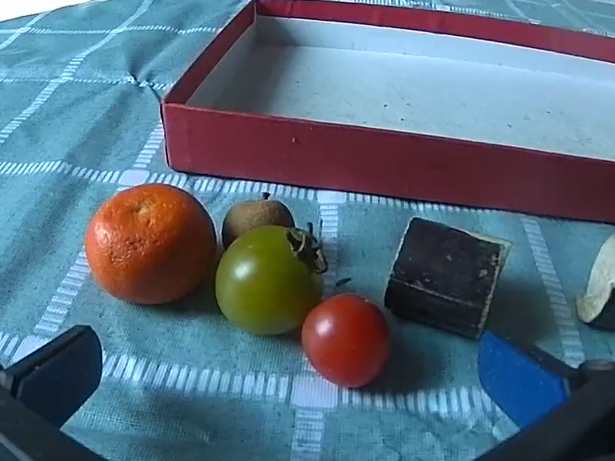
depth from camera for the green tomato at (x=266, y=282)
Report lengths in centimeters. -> Approx. 16.5cm
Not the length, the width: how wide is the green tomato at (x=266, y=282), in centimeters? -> Approx. 3.2cm
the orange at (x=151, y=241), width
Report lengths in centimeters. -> Approx. 4.4cm
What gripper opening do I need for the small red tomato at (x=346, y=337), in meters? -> Approx. 0.026m
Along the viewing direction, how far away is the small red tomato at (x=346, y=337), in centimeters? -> Approx. 15.5cm
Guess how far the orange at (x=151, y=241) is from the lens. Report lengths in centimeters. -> Approx. 17.6cm
